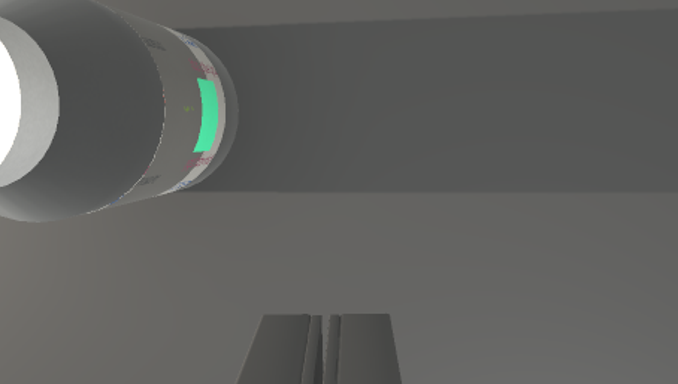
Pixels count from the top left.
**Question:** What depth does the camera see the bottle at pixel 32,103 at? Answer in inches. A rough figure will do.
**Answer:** 5 in, roughly.

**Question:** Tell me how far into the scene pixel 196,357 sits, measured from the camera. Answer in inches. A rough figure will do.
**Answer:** About 10 in.

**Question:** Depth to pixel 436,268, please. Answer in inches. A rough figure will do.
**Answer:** Pixel 436,268 sits about 9 in away.

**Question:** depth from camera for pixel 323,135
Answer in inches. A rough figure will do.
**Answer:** Roughly 9 in from the viewpoint.

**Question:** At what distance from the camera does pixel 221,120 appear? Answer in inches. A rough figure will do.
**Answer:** Roughly 9 in.

